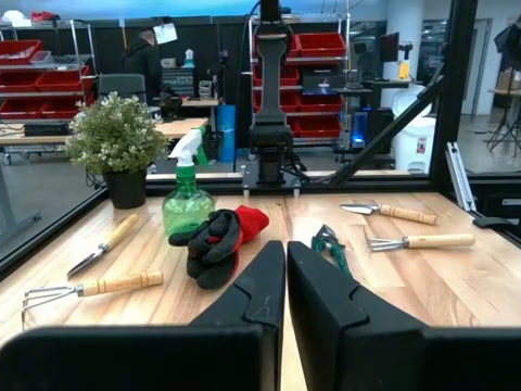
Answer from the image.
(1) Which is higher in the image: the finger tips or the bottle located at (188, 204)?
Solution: The bottle located at (188, 204) is higher in the image.
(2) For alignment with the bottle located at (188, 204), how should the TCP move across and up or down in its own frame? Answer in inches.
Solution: To center the bottle located at (188, 204) on the tool axis, the gripper moves 4.3 in to the left and 5.1 in down.
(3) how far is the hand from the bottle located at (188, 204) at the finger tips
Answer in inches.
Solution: The bottle located at (188, 204) lies roughly 16.7 in from the fingertips.
